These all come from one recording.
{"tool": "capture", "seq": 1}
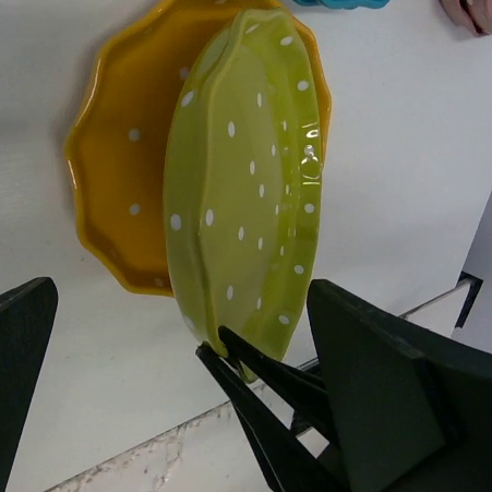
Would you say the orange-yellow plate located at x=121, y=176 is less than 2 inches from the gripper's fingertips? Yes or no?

no

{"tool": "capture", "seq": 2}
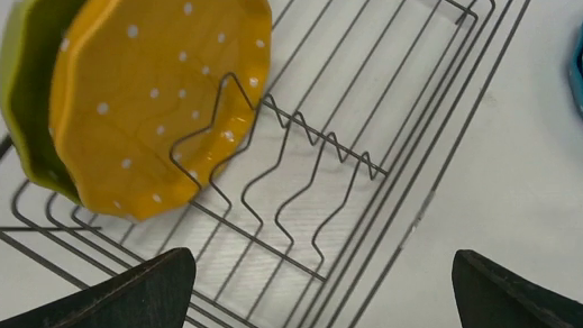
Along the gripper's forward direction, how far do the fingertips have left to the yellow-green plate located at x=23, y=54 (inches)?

4.5 inches

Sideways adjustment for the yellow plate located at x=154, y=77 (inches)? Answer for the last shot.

4.4 inches left

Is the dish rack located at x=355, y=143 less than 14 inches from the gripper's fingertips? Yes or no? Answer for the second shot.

yes

